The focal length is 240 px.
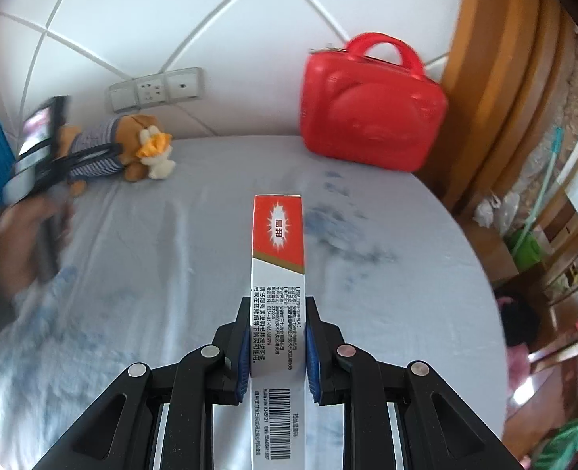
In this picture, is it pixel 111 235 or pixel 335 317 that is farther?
pixel 111 235

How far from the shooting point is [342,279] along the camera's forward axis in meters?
0.356

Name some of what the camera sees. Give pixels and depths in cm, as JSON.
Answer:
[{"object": "long red-and-white medicine box", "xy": [278, 270], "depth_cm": 10.9}, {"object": "case", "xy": [370, 104], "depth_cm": 39.8}, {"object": "grey bedsheet", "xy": [187, 247], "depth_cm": 36.3}]

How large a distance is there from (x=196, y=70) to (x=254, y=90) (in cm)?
15.2

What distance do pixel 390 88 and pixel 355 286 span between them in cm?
36.2

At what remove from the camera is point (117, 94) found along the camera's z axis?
17.28 inches

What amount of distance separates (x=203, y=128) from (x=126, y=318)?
19.80 inches

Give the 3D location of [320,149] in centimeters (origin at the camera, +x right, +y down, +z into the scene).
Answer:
(6.9, -18.6, 51.0)

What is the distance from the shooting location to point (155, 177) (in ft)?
1.442

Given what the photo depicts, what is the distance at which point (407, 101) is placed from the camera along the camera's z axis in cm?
37.9

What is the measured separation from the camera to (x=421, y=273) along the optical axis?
1.225ft

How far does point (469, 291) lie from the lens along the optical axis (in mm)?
359

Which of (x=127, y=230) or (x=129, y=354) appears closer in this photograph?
(x=129, y=354)

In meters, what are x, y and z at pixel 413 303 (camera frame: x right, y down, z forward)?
(0.197, 0.106, 0.339)

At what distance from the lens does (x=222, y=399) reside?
0.062 metres

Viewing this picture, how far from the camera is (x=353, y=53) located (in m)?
0.357

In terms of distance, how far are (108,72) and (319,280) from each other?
2.274ft

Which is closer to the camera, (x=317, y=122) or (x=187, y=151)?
(x=317, y=122)
